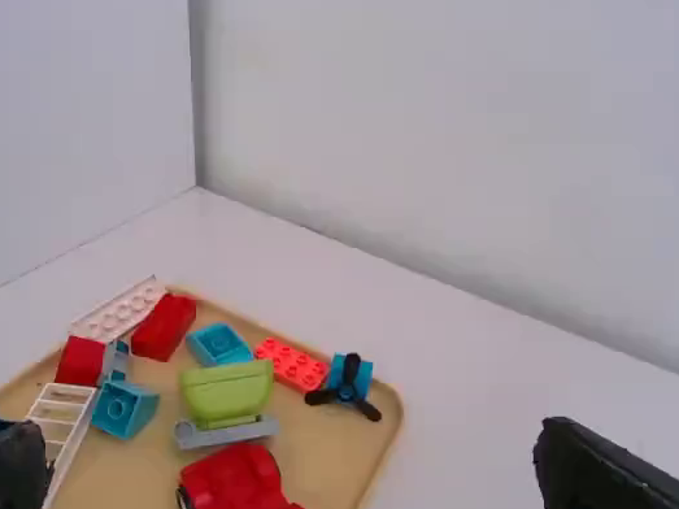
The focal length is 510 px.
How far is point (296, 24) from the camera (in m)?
0.55
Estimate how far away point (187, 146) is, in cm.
65.2
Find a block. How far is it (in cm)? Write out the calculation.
Pixel: (156, 336)
Endpoints: (143, 356), (185, 297)
Apparent size = sqrt((185 - 143)^2 + (356 - 297)^2) = 72 px
Actual size ≈ 6.3 cm
Distance from the camera = focal length * actual size / apparent size = 510 * 6.3 / 72 = 44.6 cm
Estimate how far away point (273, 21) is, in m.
0.56
